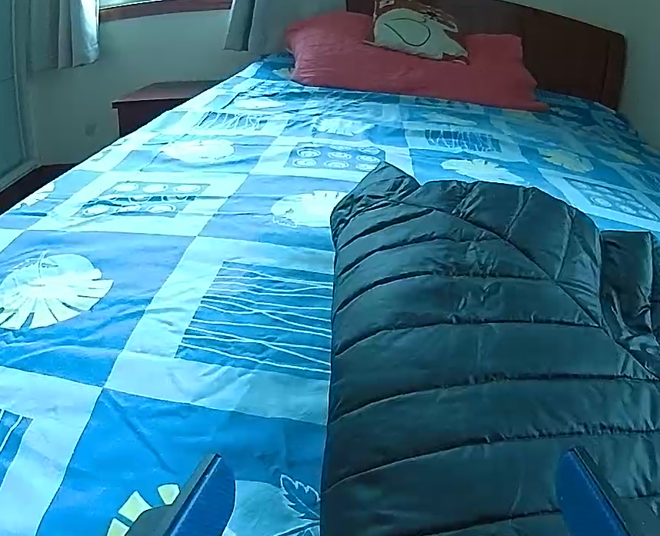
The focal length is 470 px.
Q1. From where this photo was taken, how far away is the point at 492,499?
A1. Estimated at 13.7 cm.

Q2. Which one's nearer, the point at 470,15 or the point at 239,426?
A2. Going with the point at 239,426.

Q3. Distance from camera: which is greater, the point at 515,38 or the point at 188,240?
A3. The point at 515,38, I'd say.

